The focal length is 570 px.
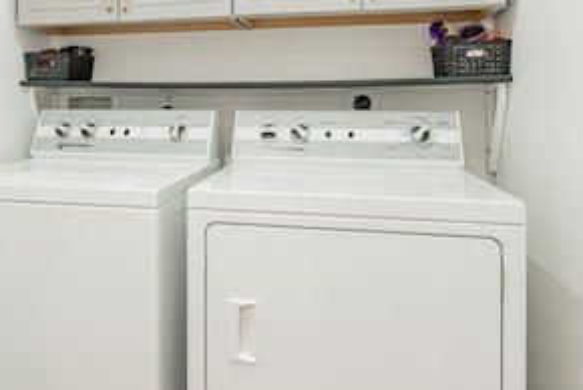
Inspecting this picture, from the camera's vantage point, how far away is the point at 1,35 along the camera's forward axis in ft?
6.29

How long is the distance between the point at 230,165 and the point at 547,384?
110cm

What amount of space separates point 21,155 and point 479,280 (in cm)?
169

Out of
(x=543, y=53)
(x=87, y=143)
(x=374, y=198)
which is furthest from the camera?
(x=87, y=143)

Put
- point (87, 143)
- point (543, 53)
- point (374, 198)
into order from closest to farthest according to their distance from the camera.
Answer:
point (374, 198)
point (543, 53)
point (87, 143)

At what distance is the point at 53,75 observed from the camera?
83.2 inches

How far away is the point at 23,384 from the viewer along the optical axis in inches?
58.8

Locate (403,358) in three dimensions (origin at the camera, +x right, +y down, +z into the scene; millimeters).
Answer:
(236, 363, 1461)

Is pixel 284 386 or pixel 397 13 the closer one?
pixel 284 386

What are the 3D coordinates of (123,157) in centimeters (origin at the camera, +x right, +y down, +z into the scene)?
(-62, -14, 202)

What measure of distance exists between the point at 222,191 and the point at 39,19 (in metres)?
1.15

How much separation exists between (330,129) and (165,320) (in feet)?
2.93

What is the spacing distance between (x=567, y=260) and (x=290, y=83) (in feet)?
3.30

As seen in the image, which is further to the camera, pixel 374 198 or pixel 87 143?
pixel 87 143

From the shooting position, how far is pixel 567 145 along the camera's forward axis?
1.56 meters

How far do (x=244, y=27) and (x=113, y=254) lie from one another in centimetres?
119

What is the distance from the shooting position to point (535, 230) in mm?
1837

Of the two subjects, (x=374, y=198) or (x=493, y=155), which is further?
(x=493, y=155)

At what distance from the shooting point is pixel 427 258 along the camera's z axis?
143 cm

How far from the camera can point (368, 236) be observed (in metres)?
1.43

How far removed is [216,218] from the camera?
1458 millimetres

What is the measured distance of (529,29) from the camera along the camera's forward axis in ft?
5.89

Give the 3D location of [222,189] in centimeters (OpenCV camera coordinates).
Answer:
(-19, -2, 149)
